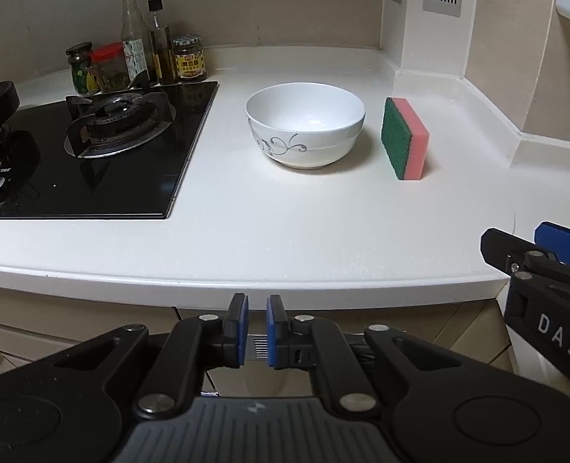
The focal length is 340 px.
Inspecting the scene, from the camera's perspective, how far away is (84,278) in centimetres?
31.0

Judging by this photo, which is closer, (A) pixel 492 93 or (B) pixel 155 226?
(B) pixel 155 226

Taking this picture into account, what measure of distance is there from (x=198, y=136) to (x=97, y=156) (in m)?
0.16

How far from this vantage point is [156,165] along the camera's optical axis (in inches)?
17.51

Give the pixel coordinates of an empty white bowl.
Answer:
(305, 125)

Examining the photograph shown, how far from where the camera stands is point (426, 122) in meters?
0.56

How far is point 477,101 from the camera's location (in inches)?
21.17

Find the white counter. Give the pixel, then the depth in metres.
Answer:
(259, 222), 0.375 metres

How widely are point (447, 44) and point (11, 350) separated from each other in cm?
116.9

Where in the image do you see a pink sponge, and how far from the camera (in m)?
(404, 139), 0.404 m

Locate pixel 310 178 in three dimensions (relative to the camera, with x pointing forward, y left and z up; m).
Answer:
(0.431, -0.032, 0.068)

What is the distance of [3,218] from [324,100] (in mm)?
505

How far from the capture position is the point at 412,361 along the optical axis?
0.08m

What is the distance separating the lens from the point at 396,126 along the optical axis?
0.43 meters

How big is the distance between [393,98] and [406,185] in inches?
5.28

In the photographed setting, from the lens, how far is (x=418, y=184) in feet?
1.40

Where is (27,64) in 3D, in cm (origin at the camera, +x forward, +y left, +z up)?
(66.1, 70.0, 46.0)

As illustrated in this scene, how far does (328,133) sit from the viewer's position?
14.58 inches

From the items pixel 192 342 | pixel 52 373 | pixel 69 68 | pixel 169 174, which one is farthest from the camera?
pixel 69 68

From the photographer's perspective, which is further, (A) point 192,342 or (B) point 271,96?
(B) point 271,96

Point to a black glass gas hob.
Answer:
[75, 153]
